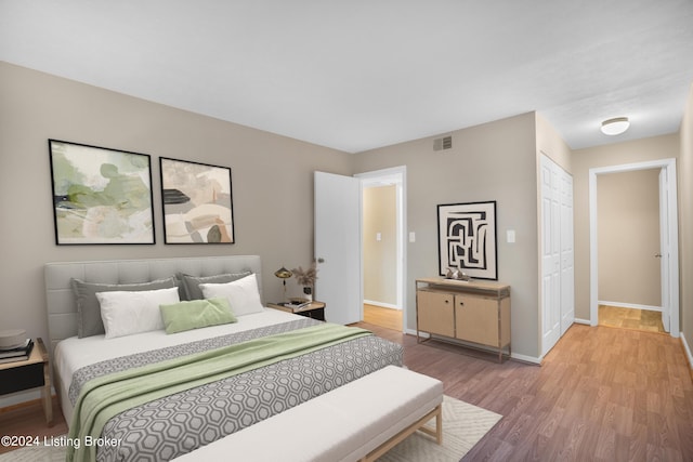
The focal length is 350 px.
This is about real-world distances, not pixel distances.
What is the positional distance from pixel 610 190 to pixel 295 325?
6011mm

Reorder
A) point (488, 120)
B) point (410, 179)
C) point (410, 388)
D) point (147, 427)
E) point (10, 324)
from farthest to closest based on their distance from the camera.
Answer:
point (410, 179) > point (488, 120) > point (10, 324) > point (410, 388) > point (147, 427)

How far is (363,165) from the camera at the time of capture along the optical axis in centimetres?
516

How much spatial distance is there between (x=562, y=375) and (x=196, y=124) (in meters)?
4.30

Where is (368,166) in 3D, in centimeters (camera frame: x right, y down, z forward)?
(32, -95, 508)

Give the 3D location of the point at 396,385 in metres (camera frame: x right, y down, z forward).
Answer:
(0.29, 0.90, 2.03)

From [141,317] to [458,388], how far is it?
2642 mm

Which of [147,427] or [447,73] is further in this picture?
[447,73]

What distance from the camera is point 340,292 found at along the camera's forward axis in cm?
482

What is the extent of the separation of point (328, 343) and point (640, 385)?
274 centimetres

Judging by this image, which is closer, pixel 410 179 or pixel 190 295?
pixel 190 295

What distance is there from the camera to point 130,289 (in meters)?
2.81

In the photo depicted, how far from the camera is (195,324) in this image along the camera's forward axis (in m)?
2.74

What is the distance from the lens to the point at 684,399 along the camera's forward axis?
2693 millimetres

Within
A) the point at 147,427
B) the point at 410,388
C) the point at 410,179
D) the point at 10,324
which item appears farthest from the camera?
the point at 410,179

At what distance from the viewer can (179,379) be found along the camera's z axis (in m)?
1.78

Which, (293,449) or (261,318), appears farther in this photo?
(261,318)

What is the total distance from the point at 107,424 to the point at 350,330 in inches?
63.0

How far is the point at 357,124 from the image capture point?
155 inches

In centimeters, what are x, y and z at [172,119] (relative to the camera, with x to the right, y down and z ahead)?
(-169, -109, 338)

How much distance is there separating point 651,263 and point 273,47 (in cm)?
660

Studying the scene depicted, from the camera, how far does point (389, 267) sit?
240 inches

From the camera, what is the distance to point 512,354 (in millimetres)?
3672
